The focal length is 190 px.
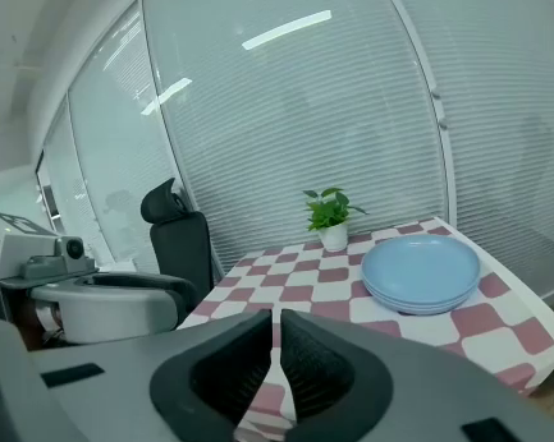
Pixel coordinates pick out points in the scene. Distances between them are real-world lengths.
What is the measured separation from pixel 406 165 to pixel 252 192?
0.609m

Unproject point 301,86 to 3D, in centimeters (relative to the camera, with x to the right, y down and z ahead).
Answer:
(9.1, -49.5, 61.6)

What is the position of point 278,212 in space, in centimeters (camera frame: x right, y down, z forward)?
(0.5, -3.5, 80.6)

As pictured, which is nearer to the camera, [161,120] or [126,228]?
[161,120]

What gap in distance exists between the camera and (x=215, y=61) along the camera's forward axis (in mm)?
655

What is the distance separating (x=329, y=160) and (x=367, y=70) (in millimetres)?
358

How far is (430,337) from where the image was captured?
9.24 inches

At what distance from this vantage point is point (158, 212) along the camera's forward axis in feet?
2.646

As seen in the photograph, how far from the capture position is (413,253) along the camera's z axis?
42.8 centimetres

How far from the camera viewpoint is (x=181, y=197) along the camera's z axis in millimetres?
891

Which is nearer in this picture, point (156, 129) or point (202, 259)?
point (202, 259)

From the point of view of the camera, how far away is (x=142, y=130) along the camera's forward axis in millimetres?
848

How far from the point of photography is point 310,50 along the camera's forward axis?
55.9 cm

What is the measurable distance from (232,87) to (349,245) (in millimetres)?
768

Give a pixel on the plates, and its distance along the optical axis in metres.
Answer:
(420, 270), 0.382 metres

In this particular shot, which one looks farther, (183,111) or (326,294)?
(183,111)

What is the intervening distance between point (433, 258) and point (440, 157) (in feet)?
1.369

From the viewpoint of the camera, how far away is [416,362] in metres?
0.049
